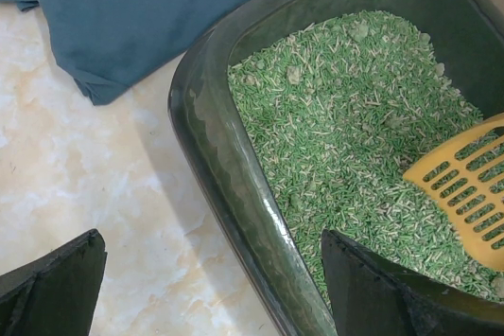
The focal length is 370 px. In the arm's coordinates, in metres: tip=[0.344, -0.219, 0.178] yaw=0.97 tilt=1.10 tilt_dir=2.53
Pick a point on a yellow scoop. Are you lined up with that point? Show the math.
Yellow scoop: pixel (469, 189)
Going straight down, the gripper lands at: (213, 259)
Offset right in the image ≈ 0.189 m
Offset up in the image ≈ 0.047 m
Image right, in the arm's axes = (cos(yaw), sin(yaw)) = (cos(0.97), sin(0.97)) = (0.565, 0.825)
Image up, in the arm's axes = (-sin(yaw), cos(yaw)) = (-0.825, 0.565)
Move = offset right * image right + offset up * image up = 0.189 * (0.565, 0.825) + 0.047 * (-0.825, 0.565) = (0.068, 0.182) m
Target = tip + move = (0.344, -0.219) + (0.068, 0.182) = (0.412, -0.037) m
Length of the move = sqrt(0.068^2 + 0.182^2) = 0.194 m
Lined up (within 0.02 m)? 0.194 >= 0.02, so no
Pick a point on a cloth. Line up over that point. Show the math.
Cloth: pixel (121, 19)
Going straight down, the gripper lands at: (213, 259)
Offset right in the image ≈ -0.077 m
Offset up in the image ≈ 0.195 m
Image right, in the arm's axes = (cos(yaw), sin(yaw)) = (cos(0.97), sin(0.97)) = (0.565, 0.825)
Image up, in the arm's axes = (-sin(yaw), cos(yaw)) = (-0.825, 0.565)
Move = offset right * image right + offset up * image up = -0.077 * (0.565, 0.825) + 0.195 * (-0.825, 0.565) = (-0.204, 0.047) m
Target = tip + move = (0.344, -0.219) + (-0.204, 0.047) = (0.140, -0.172) m
Length of the move = sqrt((-0.204)^2 + 0.047^2) = 0.209 m
Lined up to begin with (within 0.02 m)? 0.209 >= 0.02, so no
